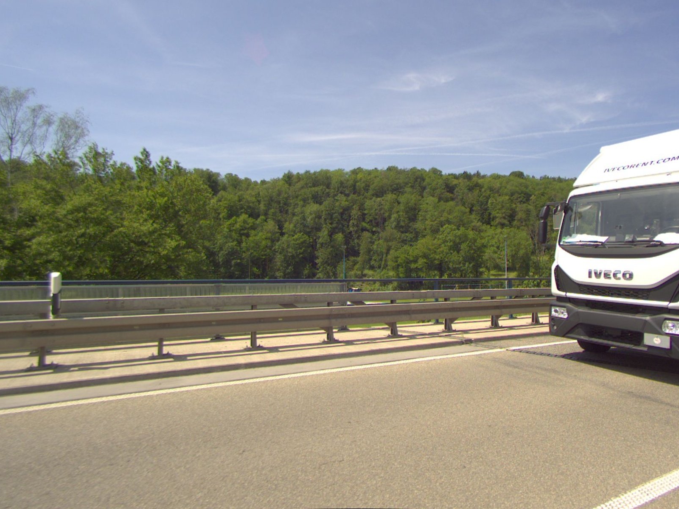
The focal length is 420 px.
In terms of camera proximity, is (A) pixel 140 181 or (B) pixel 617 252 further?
(A) pixel 140 181

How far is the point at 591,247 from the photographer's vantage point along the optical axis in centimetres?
684

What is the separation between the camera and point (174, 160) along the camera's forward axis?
2565cm

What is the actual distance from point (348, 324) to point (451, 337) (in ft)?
7.19

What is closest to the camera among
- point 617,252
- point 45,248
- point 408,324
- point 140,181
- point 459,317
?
point 617,252

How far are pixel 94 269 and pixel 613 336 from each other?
23.9 metres

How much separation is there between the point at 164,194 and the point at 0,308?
18.8m

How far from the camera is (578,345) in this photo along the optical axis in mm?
7253

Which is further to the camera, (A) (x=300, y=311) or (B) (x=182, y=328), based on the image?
(A) (x=300, y=311)

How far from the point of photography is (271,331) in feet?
25.6

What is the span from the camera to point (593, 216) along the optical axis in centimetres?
703

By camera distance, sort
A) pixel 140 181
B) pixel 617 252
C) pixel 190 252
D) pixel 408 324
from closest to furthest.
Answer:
1. pixel 617 252
2. pixel 408 324
3. pixel 190 252
4. pixel 140 181

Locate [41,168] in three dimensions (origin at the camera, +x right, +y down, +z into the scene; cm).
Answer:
(-1407, -391, 2060)

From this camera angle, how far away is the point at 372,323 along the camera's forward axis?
9016mm

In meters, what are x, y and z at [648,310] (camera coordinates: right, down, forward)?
(4.64, 0.82, 6.03)

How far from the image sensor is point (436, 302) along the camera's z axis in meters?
7.98

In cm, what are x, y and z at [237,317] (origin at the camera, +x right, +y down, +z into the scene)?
(-152, 90, 630)

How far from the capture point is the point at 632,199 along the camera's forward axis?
6558 mm

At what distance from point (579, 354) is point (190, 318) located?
596cm

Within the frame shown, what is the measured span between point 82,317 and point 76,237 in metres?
20.0

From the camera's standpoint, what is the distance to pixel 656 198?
6275 millimetres

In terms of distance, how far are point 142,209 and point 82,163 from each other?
14.4 feet

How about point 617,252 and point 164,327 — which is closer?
point 164,327
